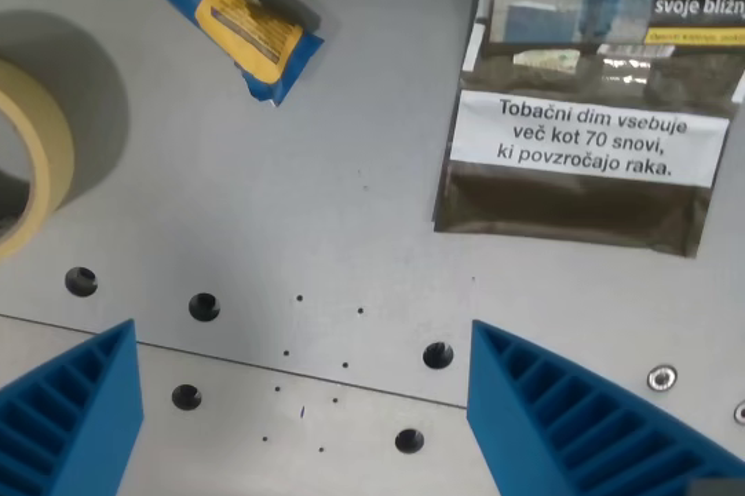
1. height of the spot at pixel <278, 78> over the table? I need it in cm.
2.9
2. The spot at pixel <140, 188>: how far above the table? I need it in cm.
0.0
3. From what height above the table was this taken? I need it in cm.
44.1
